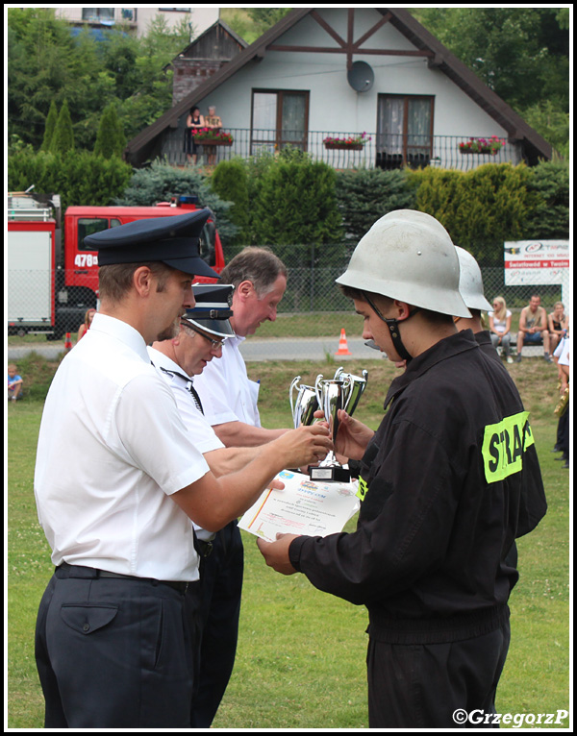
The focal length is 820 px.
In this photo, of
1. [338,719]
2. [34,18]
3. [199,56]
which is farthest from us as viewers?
[34,18]

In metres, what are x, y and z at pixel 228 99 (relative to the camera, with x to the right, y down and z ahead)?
(-2.16, -9.66, 29.62)

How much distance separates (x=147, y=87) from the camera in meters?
54.2

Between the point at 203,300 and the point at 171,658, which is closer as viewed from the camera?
the point at 171,658

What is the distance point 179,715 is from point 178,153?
2926 centimetres

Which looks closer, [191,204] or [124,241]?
[124,241]

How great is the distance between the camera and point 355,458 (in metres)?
3.82

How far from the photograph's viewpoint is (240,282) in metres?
4.53

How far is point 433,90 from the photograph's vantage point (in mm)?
30078

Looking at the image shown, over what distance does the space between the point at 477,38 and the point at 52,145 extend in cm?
2426

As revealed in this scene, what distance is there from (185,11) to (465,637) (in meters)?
73.2

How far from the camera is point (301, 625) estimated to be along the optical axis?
6316 millimetres

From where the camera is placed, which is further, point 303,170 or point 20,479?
point 303,170

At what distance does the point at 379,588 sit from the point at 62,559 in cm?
103

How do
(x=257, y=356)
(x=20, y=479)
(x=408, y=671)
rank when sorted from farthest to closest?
(x=257, y=356)
(x=20, y=479)
(x=408, y=671)

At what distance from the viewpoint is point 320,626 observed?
20.6 feet

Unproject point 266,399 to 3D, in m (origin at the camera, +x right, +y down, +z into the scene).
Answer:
(-0.44, 0.64, 16.86)

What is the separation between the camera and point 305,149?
2986 cm

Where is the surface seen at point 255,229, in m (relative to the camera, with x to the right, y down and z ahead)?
(-1.07, -4.48, 26.59)

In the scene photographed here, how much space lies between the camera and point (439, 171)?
26.7 meters

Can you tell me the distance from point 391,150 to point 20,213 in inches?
578

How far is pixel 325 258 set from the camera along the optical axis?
21.9 metres

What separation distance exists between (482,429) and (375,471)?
0.36 metres
